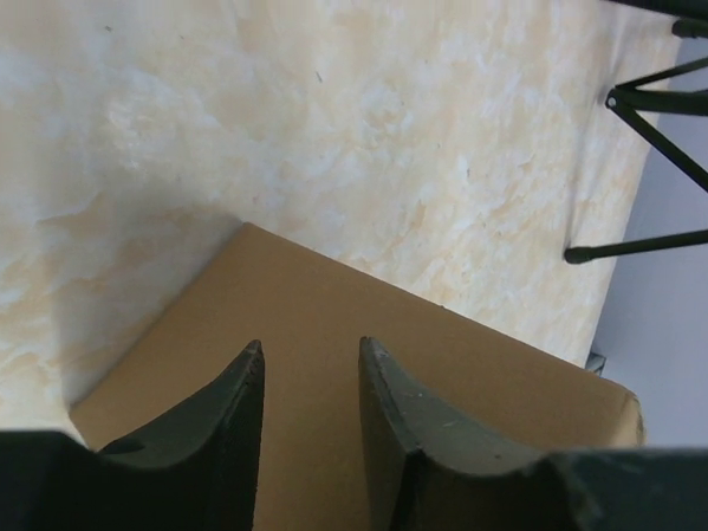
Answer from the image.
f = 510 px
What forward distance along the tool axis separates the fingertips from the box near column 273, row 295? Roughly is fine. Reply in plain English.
Roughly 5 centimetres ahead of the tips.
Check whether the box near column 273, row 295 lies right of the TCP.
No.
